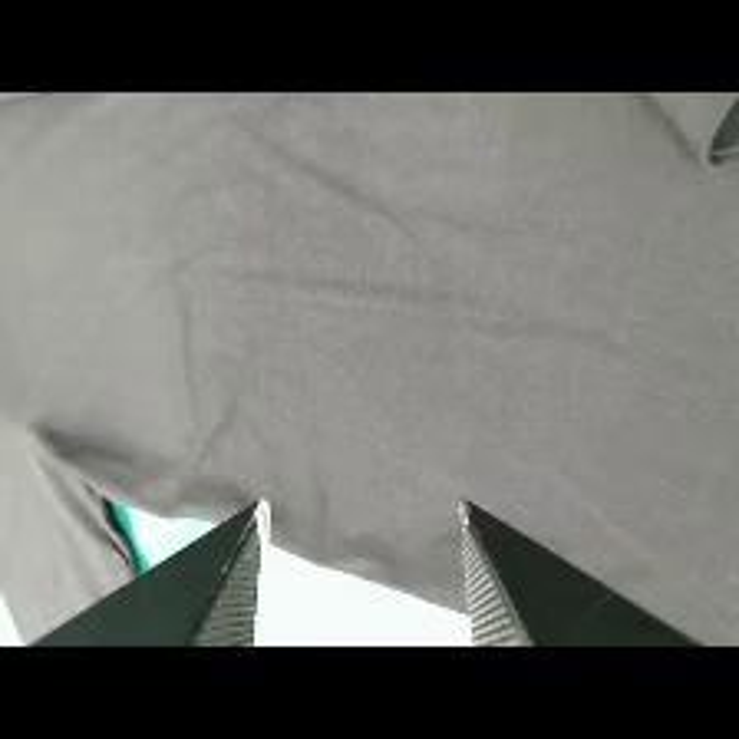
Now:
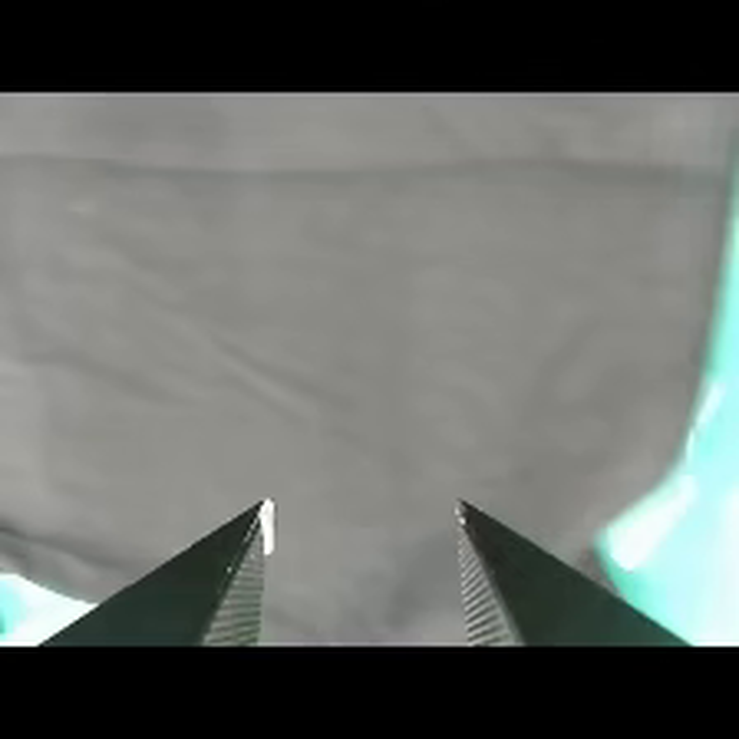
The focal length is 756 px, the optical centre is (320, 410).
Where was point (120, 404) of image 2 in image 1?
[258, 450]
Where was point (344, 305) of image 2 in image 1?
[490, 383]
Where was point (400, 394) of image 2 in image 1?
[541, 477]
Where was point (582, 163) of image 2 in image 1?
out of view
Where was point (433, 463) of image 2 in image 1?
[570, 549]
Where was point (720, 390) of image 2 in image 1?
out of view
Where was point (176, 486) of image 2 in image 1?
[306, 533]
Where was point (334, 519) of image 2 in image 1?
[461, 588]
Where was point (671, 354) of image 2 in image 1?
out of view
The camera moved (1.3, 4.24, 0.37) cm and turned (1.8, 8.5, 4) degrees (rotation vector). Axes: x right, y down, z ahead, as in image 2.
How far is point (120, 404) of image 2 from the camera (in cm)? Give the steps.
Match in image 1: (258, 450)
Lens distortion: small
Without the rotation = (258, 450) rotated by (-1.8, -8.5, -4) degrees = (147, 483)
Shift in y = 483 - 404 = 79 px
Pixels from centre = 483 - 410 = 73 px
Depth = (focal length × move down - pixels from centre × move ahead) / shift = (756 × 4.24 - 73 × 0.37) / 79 = (3205.44 - 27.01) / 79 = 3178.43 / 79 = 40.2 cm
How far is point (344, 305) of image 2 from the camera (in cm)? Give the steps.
Match in image 1: (490, 383)
Lens distortion: small
Without the rotation = (490, 383) rotated by (-1.8, -8.5, -4) degrees = (374, 399)
Shift in y = 399 - 305 = 94 px
Pixels from centre = 399 - 410 = -11 px
Depth = (focal length × move down - pixels from centre × move ahead) / shift = (756 × 4.24 - (-11) × 0.37) / 94 = (3205.44 - (-4.07)) / 94 = 3209.51 / 94 = 34.1 cm
